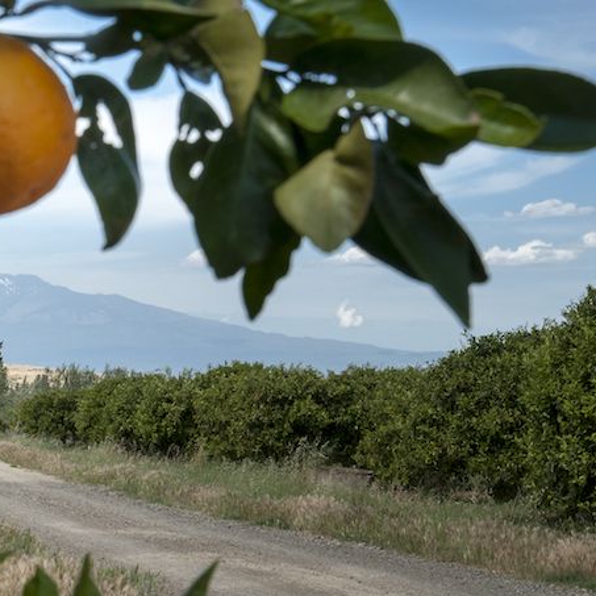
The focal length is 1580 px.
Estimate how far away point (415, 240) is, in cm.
68.1
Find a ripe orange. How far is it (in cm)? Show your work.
Position in the image: (0, 125)
Opposite edges: (0, 34), (0, 213)
Size in pixels = 213 - 34 = 179 px
True size ≈ 7.8 cm
Depth = focal length × true size / size in pixels = 1580 × 7.8 / 179 = 68.8 cm
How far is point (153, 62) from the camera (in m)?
0.687
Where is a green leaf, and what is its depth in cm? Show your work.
Position in the image: (390, 83)
Opposite edges: (296, 61), (472, 105)
Size in pixels = √((472 - 296)² + (105 - 61)²) = 181 px
True size ≈ 7.8 cm
Depth = focal length × true size / size in pixels = 1580 × 7.8 / 181 = 68.1 cm
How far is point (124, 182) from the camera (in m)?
0.692
